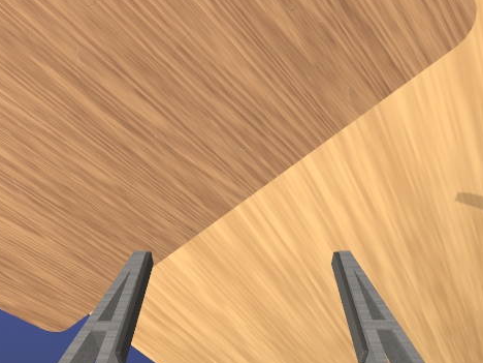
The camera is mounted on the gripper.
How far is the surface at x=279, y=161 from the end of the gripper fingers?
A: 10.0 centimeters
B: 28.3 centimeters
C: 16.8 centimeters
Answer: A
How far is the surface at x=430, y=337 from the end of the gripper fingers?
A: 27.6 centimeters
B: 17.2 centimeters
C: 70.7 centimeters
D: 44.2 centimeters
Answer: A
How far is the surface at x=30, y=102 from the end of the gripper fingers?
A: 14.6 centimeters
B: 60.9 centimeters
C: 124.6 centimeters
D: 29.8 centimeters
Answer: A
